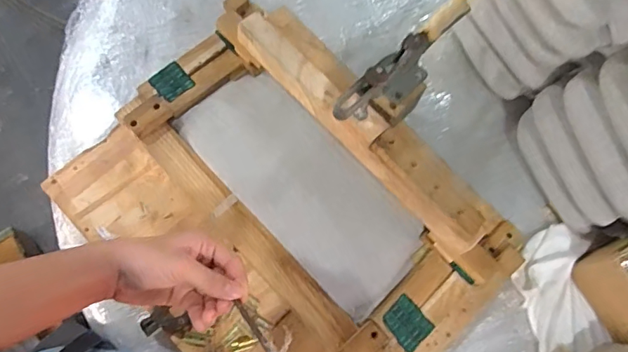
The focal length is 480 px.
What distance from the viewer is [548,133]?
2.097ft

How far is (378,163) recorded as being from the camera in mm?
580

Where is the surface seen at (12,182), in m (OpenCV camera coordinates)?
(-0.948, 0.021, 1.502)

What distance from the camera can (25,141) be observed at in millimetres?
1536

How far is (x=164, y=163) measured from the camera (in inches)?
25.13

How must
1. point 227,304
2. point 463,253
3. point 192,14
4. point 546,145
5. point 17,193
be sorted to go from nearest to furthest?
point 227,304 < point 463,253 < point 546,145 < point 192,14 < point 17,193

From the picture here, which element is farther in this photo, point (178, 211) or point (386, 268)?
point (178, 211)

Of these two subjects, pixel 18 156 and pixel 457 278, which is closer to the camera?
pixel 457 278

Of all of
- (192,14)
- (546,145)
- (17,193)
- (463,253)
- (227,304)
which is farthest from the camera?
(17,193)

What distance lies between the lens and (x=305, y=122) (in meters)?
0.632

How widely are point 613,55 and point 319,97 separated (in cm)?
34.0

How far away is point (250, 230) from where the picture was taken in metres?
0.621

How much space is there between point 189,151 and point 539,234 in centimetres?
50.7

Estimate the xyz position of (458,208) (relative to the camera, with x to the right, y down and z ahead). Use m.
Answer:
(0.167, 0.038, 0.553)

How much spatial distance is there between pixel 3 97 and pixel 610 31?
5.724 ft

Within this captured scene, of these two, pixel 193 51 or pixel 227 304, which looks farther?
pixel 193 51

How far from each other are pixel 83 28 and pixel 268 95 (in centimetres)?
35.2

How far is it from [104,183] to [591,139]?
638mm

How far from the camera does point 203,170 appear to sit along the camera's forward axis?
25.03 inches

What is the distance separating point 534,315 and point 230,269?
16.79 inches

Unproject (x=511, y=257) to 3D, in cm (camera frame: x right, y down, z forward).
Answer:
(24.7, 10.2, 59.5)

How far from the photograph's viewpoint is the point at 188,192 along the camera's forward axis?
0.636 metres

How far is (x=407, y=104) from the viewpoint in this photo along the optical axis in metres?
0.627
